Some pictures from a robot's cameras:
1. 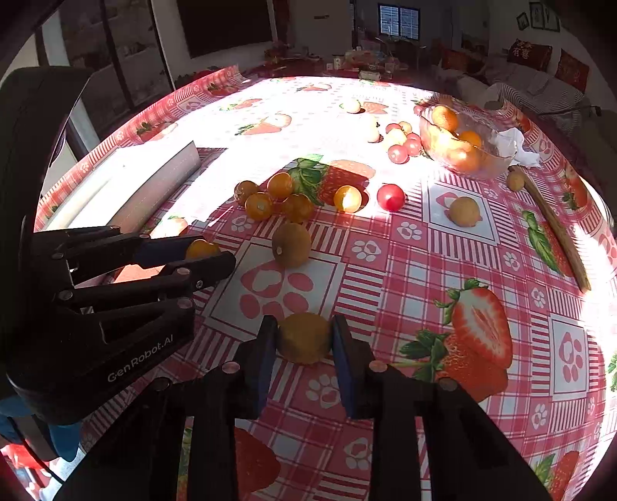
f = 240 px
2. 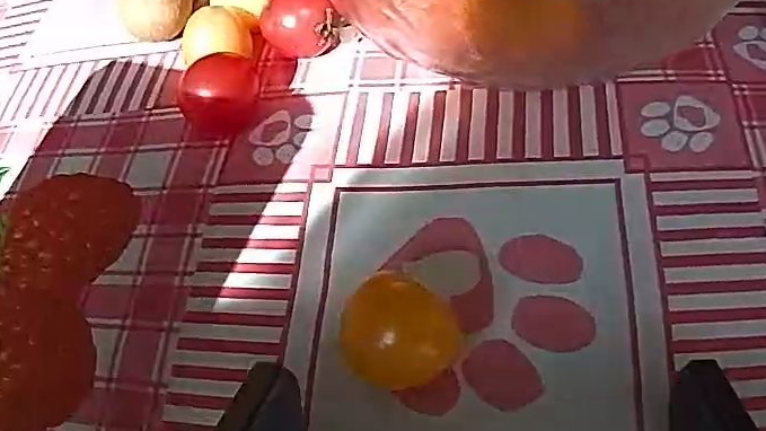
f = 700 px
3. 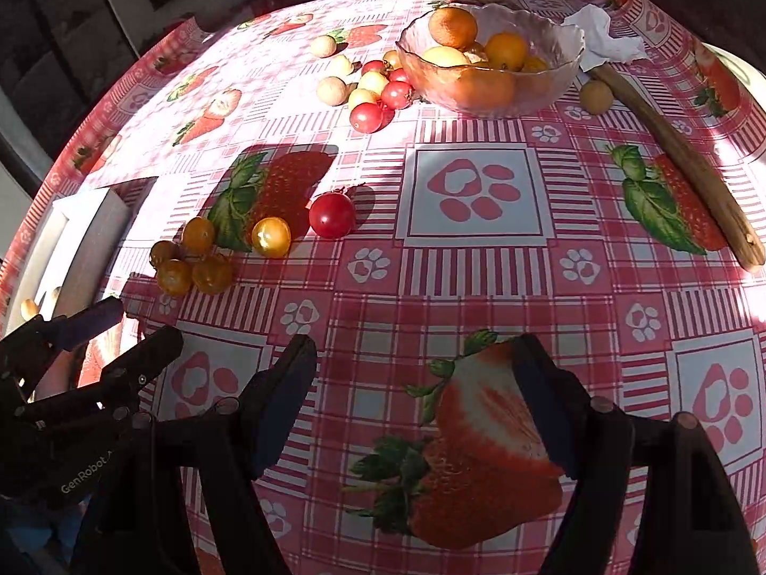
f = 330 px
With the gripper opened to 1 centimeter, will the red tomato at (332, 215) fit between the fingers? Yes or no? No
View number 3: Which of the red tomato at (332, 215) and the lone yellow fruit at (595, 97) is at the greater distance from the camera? the lone yellow fruit
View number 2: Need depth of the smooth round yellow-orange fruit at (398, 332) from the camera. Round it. Somewhere near 12 centimeters.
